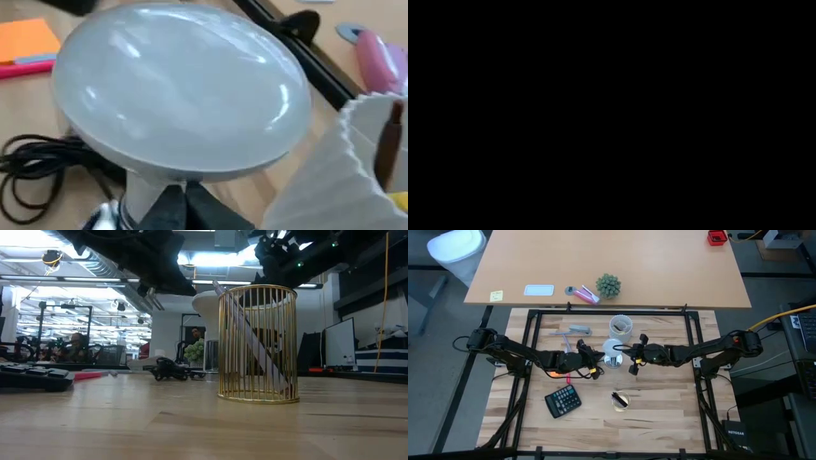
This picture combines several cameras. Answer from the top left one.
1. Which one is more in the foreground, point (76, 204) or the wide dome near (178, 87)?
The wide dome near (178, 87), I think.
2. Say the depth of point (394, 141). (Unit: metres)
Approximately 0.210 m.
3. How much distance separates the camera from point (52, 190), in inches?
10.0 in from the camera.
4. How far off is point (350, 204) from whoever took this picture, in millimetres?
184 mm from the camera.
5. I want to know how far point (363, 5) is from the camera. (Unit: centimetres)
The depth is 69.8 cm.
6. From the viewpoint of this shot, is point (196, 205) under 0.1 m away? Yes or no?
Yes
